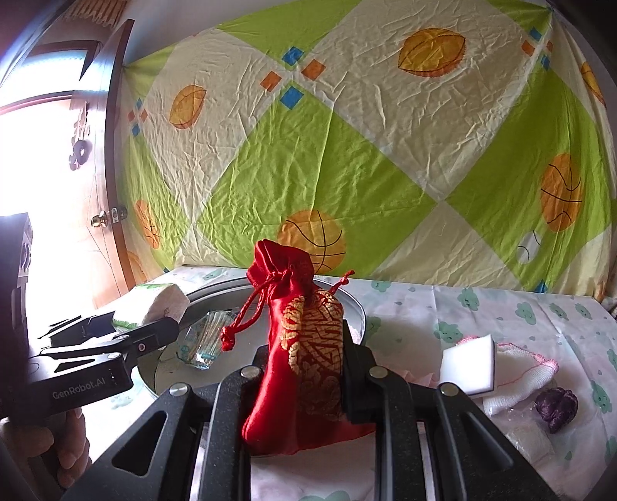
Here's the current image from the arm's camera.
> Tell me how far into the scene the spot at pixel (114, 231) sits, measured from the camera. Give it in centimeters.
around 64.1 centimeters
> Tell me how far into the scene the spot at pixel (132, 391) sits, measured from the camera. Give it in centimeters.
around 20.3 centimeters
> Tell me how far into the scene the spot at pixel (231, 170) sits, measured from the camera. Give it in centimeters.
around 46.3 centimeters
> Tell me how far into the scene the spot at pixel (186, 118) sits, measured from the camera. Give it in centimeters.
around 45.2 centimeters
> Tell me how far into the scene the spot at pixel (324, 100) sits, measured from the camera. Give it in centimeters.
around 35.1 centimeters
